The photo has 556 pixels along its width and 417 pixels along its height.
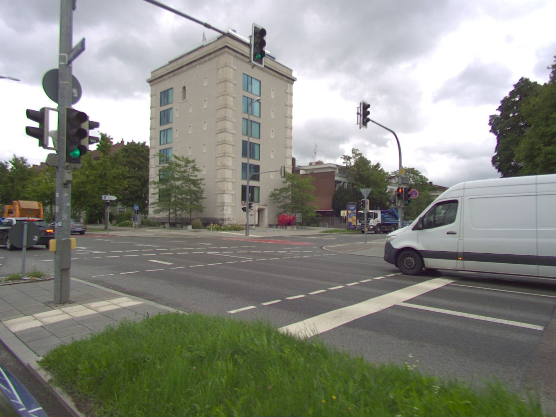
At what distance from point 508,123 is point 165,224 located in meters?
42.3

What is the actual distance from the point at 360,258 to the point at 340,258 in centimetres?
107

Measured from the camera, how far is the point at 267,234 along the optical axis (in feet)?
133

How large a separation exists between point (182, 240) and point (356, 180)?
4062cm

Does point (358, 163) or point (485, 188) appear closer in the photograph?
point (485, 188)

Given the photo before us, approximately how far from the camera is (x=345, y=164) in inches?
2548

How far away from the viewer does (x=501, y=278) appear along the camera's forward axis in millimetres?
8111

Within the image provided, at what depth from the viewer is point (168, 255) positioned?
1523cm

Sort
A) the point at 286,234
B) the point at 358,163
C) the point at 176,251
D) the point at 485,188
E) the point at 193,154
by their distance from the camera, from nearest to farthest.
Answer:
1. the point at 485,188
2. the point at 176,251
3. the point at 286,234
4. the point at 193,154
5. the point at 358,163

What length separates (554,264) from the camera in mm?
7446

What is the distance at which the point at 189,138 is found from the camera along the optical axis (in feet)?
155

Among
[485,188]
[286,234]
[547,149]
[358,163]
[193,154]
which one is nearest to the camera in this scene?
[485,188]

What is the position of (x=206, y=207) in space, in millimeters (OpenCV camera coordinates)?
(-9025, -126, 44137)

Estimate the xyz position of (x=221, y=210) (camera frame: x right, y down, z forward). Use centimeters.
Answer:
(-689, 24, 4232)

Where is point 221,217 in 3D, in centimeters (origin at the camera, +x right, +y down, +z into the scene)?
(-692, 100, 4226)

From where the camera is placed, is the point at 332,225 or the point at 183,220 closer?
the point at 183,220

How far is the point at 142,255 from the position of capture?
49.2 feet

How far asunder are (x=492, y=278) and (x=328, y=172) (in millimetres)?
58432

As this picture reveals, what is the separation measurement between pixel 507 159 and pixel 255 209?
2840 cm

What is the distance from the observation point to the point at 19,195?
61188 mm

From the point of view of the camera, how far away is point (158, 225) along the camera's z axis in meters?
47.2

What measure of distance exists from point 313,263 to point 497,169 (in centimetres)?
2491
